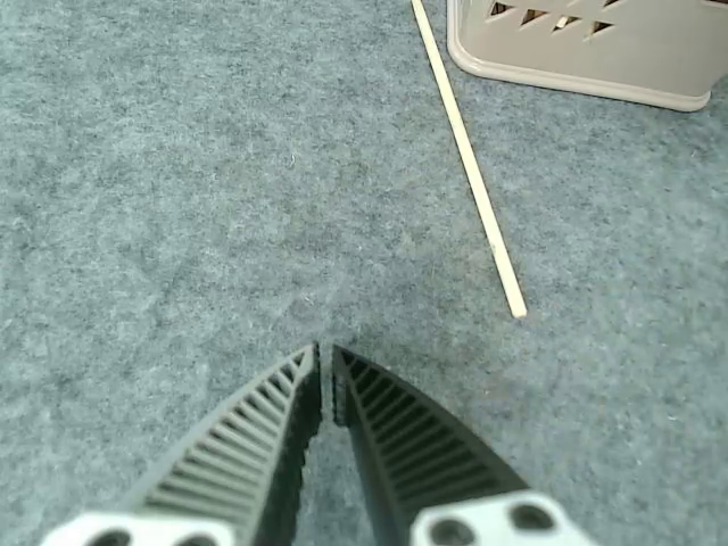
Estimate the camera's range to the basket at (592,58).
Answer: Looks like 9.1 in.
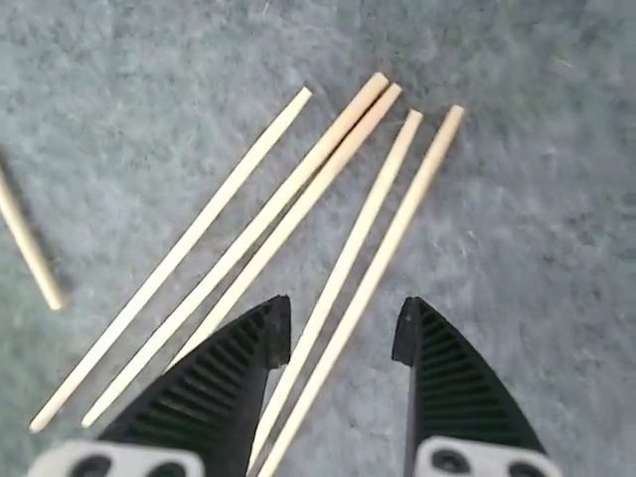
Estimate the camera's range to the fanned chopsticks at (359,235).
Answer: Looks like 7.0 in.
